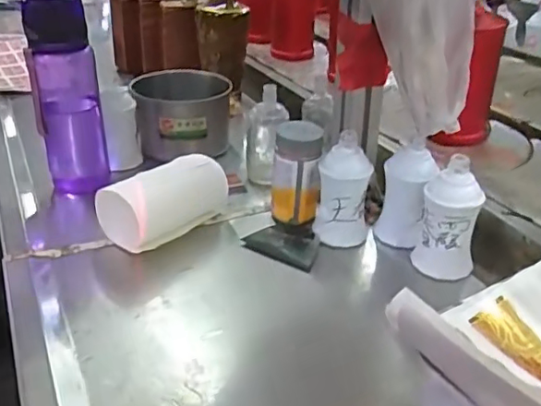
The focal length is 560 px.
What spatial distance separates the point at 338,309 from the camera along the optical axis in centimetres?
63.5

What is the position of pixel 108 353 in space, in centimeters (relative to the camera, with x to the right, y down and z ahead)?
(-13.1, 12.2, 45.5)

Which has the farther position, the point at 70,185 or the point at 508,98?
the point at 508,98

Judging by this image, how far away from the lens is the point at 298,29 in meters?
1.24

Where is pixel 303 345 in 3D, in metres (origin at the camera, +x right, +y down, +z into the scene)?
(0.038, 0.166, 0.652)

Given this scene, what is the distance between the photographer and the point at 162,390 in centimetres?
42.4

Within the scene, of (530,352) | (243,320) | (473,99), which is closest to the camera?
(530,352)

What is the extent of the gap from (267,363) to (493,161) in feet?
1.27

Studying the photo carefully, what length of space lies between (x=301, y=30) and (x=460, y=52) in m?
0.83

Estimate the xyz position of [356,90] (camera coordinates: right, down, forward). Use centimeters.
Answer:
(9.3, -12.1, 60.5)

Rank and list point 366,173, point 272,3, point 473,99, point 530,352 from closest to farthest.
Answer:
point 530,352
point 366,173
point 473,99
point 272,3

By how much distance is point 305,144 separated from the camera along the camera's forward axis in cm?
58.8

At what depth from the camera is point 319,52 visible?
113.0 centimetres

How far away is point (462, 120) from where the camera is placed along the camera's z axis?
0.75 meters

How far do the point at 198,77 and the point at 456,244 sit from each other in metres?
0.46

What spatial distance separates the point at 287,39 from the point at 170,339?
934 mm

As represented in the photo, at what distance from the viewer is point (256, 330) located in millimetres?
646

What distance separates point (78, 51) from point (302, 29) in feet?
2.36

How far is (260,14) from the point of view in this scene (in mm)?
1184

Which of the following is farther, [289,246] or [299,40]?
[299,40]

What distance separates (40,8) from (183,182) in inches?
9.17

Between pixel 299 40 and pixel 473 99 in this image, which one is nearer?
pixel 473 99

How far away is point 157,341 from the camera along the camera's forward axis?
464 mm
